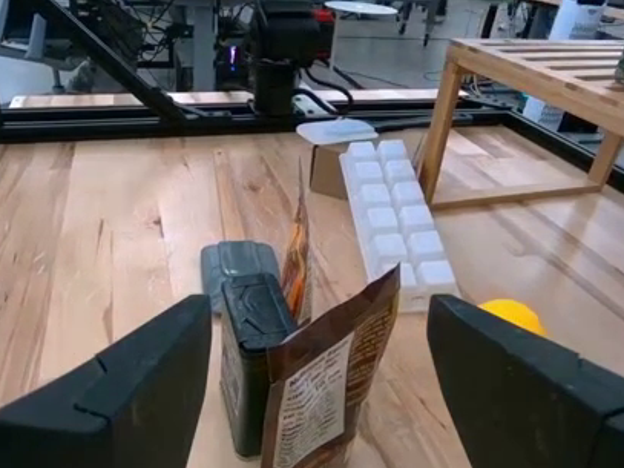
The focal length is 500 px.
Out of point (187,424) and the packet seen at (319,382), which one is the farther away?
The packet seen at (319,382).
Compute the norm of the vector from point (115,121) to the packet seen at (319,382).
52 centimeters.
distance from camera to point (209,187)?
52 centimeters.
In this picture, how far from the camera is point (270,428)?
19 centimeters.
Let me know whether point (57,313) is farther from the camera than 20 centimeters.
Yep.
